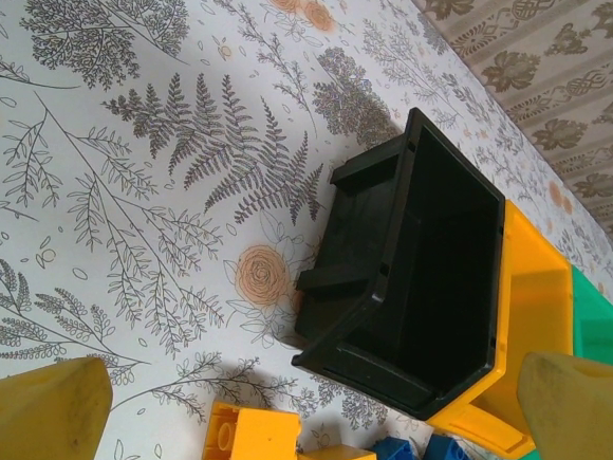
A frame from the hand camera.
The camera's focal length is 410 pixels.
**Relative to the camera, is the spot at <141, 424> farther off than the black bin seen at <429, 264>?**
no

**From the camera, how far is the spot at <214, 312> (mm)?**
244 mm

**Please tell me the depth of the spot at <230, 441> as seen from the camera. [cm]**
20.9 cm

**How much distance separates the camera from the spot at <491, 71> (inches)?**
21.9 in

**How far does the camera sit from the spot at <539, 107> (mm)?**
582 mm

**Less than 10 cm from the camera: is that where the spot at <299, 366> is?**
no

